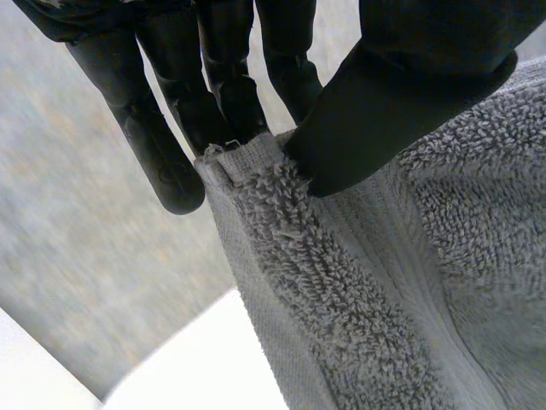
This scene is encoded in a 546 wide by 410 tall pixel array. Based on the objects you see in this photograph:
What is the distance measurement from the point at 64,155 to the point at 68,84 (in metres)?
0.122

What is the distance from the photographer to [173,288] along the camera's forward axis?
66.5cm

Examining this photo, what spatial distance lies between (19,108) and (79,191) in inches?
6.36

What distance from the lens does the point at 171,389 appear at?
52.6cm

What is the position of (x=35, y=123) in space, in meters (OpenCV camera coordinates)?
(-0.403, -0.143, 0.561)

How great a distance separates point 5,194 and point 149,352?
1.261 ft

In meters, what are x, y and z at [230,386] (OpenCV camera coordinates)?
(-0.060, 0.251, 0.467)

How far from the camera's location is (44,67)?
1.828ft

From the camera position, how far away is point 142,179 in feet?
2.056

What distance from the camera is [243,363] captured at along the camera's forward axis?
494mm

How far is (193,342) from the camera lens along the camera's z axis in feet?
2.022

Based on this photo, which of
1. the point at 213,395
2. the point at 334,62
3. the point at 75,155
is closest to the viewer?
the point at 213,395

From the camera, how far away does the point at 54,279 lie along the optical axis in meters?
0.594

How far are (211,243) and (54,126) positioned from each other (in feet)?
1.137

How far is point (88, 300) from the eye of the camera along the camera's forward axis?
0.616 metres

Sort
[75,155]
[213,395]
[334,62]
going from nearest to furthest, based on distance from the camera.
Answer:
[213,395] → [75,155] → [334,62]

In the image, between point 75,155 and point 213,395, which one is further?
point 75,155

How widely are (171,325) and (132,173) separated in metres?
0.309

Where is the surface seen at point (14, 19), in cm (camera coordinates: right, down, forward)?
(-41.9, -30.4, 53.7)

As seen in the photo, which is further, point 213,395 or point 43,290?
point 43,290

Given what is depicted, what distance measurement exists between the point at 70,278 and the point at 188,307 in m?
0.224

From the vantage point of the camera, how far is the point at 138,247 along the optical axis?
63.6 centimetres

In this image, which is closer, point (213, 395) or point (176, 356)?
point (213, 395)
